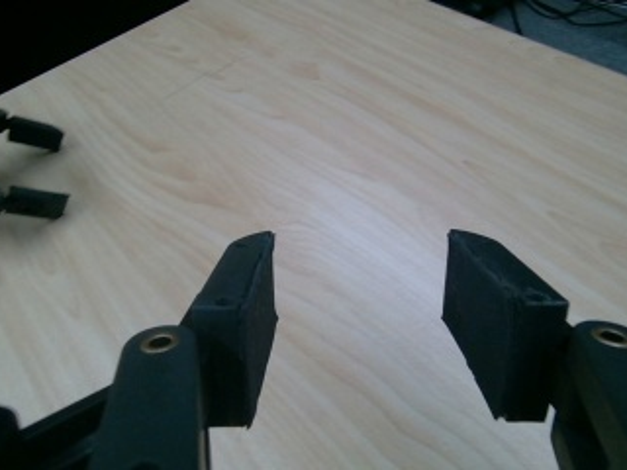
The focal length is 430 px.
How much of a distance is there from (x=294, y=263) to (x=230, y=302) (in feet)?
0.75

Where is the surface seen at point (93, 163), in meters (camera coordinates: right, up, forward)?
(-0.198, 0.064, 0.387)

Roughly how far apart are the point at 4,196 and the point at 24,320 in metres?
0.09

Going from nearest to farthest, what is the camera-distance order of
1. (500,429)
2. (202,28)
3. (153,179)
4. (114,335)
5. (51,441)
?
1. (51,441)
2. (500,429)
3. (114,335)
4. (153,179)
5. (202,28)

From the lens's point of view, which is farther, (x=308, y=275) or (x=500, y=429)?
(x=308, y=275)

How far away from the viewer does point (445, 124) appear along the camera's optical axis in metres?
0.37

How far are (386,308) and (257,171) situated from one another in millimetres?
161

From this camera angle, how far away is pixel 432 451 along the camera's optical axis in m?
0.23

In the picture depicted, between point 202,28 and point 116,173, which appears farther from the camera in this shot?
point 202,28

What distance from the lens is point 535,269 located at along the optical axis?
0.28 m

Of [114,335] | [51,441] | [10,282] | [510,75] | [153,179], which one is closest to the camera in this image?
[51,441]

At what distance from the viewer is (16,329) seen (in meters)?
0.30

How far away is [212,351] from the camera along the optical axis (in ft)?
0.24

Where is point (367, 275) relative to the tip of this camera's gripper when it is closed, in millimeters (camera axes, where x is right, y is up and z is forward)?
(25, -19, 179)

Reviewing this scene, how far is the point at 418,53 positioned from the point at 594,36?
1451 mm

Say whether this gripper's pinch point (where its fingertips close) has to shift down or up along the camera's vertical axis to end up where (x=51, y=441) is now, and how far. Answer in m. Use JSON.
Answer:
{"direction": "down", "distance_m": 0.021}

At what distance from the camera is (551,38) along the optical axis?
1.47m

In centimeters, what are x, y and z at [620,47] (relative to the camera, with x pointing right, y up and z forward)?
(104.3, 63.7, 140.6)

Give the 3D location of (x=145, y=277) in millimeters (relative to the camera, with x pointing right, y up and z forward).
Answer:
(-120, -30, 310)

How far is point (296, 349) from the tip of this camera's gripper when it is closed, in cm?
16.9

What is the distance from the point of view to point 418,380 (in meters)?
0.25

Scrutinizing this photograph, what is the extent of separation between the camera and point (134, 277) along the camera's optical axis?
311 millimetres

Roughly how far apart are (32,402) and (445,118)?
1.216 feet

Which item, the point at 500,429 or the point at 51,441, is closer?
the point at 51,441

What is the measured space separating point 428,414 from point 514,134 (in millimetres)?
242

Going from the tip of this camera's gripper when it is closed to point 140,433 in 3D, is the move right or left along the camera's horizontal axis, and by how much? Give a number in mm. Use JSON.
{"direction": "left", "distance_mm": 33}

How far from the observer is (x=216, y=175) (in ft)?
1.18
